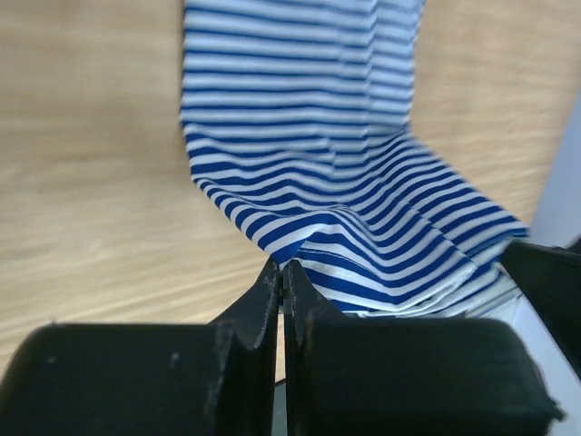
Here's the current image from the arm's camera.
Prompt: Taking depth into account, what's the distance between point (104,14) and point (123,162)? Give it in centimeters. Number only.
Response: 6.9

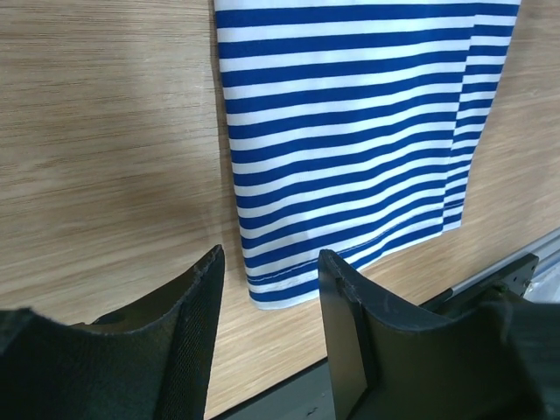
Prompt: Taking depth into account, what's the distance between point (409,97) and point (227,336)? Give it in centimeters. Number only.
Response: 15.8

